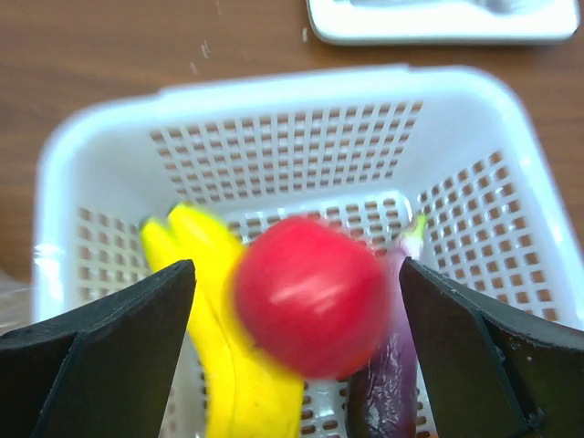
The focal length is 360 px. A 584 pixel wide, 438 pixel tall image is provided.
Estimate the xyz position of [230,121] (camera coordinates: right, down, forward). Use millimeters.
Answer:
(-39, -58, 203)

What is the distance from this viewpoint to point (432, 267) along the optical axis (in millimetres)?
276

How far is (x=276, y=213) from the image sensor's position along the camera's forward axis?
28.6cm

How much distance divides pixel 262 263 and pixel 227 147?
0.088 meters

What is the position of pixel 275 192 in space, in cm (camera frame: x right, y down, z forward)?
(-1.8, -2.4, 27.5)

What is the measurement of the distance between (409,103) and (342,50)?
152 millimetres

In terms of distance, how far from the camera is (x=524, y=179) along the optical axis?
0.198 m

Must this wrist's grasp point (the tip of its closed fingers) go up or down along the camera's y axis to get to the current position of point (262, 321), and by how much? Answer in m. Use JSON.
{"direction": "down", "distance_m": 0.026}

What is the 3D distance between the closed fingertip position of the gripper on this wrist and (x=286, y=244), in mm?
22

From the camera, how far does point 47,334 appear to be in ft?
0.243

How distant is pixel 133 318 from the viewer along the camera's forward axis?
9.5cm

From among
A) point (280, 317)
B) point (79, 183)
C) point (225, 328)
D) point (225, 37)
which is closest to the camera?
point (280, 317)

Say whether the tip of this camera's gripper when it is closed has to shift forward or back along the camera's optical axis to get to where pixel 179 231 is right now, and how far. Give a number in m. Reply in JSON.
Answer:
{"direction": "forward", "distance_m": 0.069}

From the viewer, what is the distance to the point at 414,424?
0.683 ft

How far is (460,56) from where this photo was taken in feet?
1.118

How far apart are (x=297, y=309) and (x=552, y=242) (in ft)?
0.466

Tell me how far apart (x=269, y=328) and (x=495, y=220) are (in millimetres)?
153

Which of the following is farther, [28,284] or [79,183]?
[28,284]

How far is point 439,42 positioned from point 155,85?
0.258 metres

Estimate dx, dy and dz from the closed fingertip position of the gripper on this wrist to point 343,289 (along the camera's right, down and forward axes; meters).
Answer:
(0.021, 0.011, 0.009)

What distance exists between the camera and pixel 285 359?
0.538 ft

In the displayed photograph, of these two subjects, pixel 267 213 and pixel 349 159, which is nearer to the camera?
pixel 349 159

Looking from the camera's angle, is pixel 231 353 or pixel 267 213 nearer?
pixel 231 353

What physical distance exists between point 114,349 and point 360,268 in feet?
0.356

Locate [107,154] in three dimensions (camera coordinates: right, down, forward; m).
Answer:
(-0.105, -0.038, 0.195)

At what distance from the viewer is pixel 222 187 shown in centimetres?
25.4

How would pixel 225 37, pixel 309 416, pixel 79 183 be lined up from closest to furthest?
pixel 79 183 → pixel 309 416 → pixel 225 37
